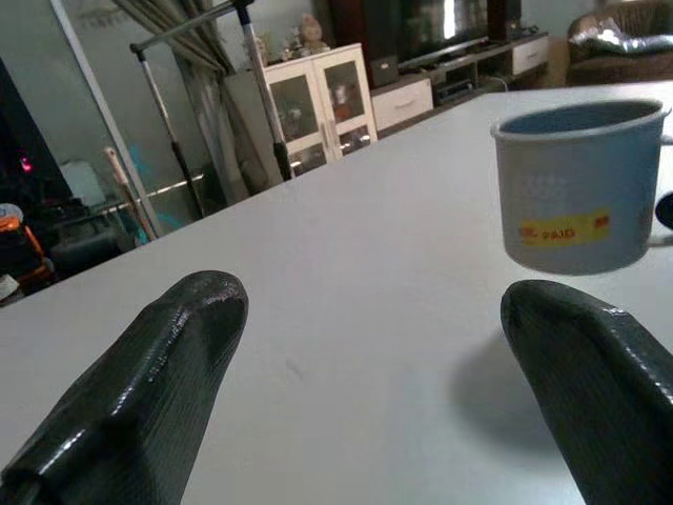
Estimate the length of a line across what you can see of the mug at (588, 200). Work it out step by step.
Actual size ≈ 10.0 cm
Endpoints: (578, 104), (597, 272)
Size in pixels = √((597 - 578)² + (272 - 104)²) = 169 px
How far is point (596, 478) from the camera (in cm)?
7.1
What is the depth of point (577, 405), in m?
0.075
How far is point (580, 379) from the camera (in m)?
0.073
